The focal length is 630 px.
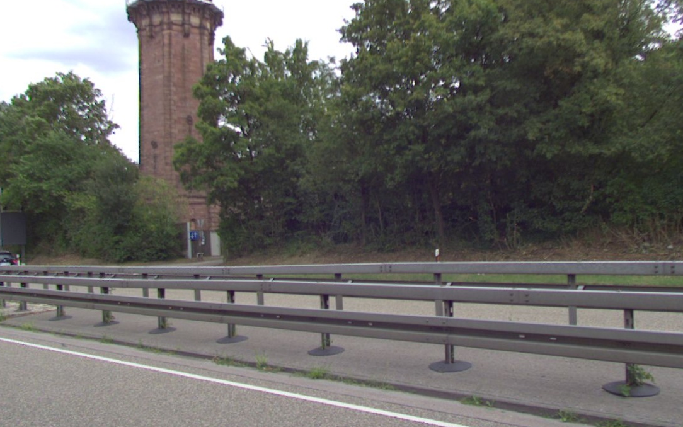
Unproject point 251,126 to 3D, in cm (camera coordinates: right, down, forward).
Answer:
(-542, -508, 3792)

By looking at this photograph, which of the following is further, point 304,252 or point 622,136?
point 304,252

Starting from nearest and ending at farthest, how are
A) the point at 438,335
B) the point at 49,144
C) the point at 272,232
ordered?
the point at 438,335 → the point at 272,232 → the point at 49,144

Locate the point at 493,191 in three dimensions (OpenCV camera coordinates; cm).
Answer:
(633, -88, 2653)

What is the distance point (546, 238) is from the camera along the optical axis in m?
25.1

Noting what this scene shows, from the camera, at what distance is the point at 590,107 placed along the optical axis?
2193cm

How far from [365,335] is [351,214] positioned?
24.3 meters

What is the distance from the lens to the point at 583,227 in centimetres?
2368

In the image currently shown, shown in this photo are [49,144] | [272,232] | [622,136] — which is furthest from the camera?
[49,144]

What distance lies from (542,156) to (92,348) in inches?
721

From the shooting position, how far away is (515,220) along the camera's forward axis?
82.4 feet

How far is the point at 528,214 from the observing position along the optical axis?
25.3m

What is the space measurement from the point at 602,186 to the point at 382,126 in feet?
29.6

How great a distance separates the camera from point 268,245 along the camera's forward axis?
33.8 metres

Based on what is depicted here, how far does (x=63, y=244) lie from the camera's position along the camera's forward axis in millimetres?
52462

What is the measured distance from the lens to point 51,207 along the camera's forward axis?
166 feet

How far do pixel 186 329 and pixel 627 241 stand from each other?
16971 mm

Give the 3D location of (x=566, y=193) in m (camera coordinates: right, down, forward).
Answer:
(8.67, -0.76, 24.57)

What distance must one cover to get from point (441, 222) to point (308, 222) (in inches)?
335

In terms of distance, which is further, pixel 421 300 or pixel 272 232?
pixel 272 232

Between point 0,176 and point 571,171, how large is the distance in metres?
50.5

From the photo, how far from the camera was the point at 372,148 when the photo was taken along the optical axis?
2736cm

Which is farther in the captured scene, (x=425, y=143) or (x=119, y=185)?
(x=119, y=185)
